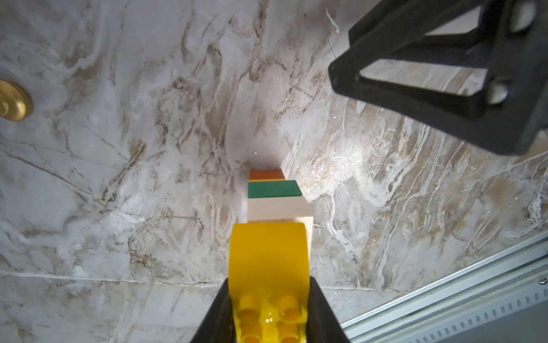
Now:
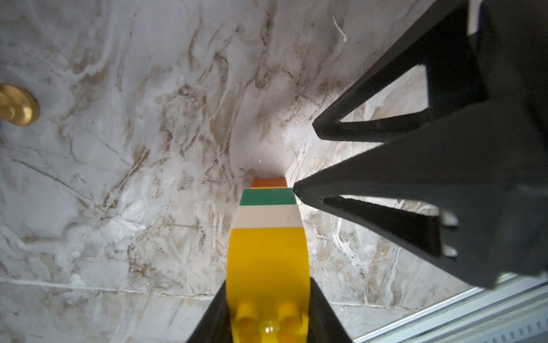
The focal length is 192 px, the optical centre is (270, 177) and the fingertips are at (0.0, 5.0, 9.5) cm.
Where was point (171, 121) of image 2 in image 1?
[166, 115]
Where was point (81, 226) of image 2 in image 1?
[80, 219]
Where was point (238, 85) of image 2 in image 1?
[232, 77]
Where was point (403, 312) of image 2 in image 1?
[393, 294]
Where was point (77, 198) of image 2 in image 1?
[76, 192]
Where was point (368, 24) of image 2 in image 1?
[360, 15]
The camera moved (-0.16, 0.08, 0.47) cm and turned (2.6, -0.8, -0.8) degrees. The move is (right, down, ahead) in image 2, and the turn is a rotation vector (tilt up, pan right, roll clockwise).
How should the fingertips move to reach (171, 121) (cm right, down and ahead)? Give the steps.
Match in image 1: (166, 115)
Lens distortion: small
Corrected for the turn = (166, 115) rotated by (-2.6, 0.8, 0.8) degrees = (172, 124)
Parallax in y = 124 - 121 = 3 px, too small to triangulate
Depth by eye ≈ 16.3 cm
Right of the camera ≈ -8.4 cm
Down from the camera ≈ -4.5 cm
Offset = (right, down, depth) - fingertips = (-8.4, -4.5, 16.3) - (0.0, 5.0, 9.5) = (-8.4, -9.5, 6.8) cm
If I closed now, would that point be between the fingertips? no
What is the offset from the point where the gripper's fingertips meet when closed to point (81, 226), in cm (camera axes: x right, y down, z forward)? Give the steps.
Match in image 1: (80, 219)
Lens distortion: small
Corrected for the turn = (80, 219) rotated by (-2.6, 0.8, 0.8) degrees = (83, 225)
Parallax in x = 83 - 81 = 2 px, too small to triangulate
Depth by eye ≈ 19.9 cm
Right of the camera ≈ -19.6 cm
Down from the camera ≈ 4.6 cm
Offset = (right, down, depth) - fingertips = (-19.6, 4.6, 19.9) - (0.0, 5.0, 9.5) = (-19.6, -0.4, 10.4) cm
If I closed now, would that point be between the fingertips? no
